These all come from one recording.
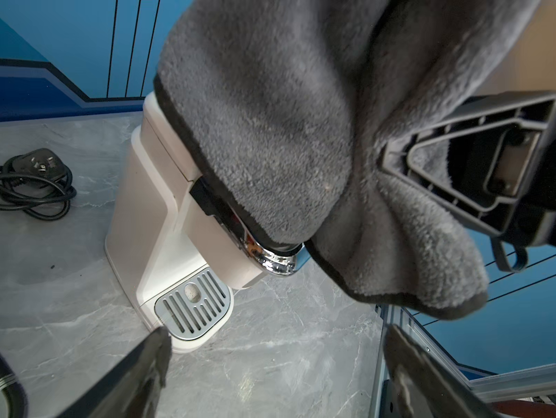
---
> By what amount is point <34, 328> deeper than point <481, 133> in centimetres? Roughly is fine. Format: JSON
{"result_cm": 14}
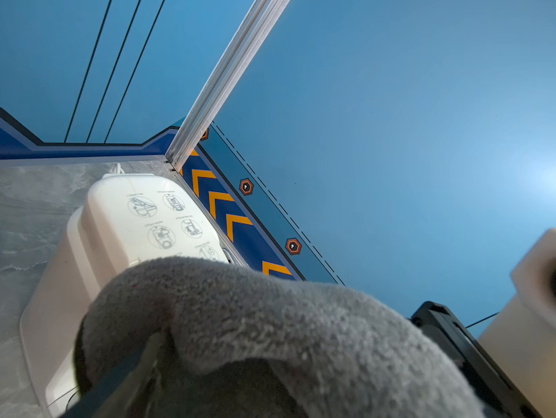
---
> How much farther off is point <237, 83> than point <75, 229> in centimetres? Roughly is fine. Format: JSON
{"result_cm": 39}
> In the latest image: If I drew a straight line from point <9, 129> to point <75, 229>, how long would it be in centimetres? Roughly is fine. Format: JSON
{"result_cm": 33}
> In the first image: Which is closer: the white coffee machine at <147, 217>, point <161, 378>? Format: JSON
{"result": "point <161, 378>"}
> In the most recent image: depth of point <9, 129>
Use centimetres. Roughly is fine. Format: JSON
{"result_cm": 37}
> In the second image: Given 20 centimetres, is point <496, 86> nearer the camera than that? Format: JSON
{"result": false}
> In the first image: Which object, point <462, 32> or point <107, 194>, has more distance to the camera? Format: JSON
{"result": "point <107, 194>"}
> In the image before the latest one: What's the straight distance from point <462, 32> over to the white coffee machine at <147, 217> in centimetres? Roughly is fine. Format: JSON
{"result_cm": 25}
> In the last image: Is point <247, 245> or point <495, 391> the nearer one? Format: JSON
{"result": "point <495, 391>"}
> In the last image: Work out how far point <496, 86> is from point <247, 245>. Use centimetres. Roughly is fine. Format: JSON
{"result_cm": 63}
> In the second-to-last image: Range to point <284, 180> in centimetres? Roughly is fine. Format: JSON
{"result_cm": 12}
